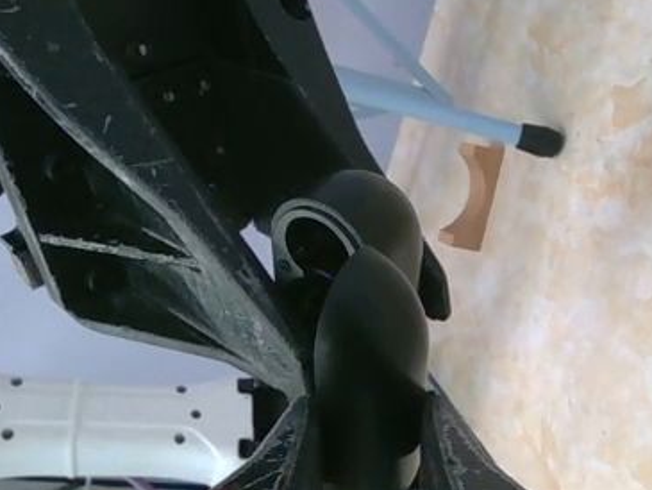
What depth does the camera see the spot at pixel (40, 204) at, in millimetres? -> About 183 mm.
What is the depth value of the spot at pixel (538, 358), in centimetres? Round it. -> About 48 cm.
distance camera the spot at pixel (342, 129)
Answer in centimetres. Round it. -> About 18 cm.
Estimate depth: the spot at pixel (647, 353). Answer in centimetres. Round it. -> About 38 cm.
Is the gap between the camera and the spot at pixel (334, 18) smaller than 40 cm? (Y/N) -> N.
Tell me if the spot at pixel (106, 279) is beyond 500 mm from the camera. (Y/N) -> N.
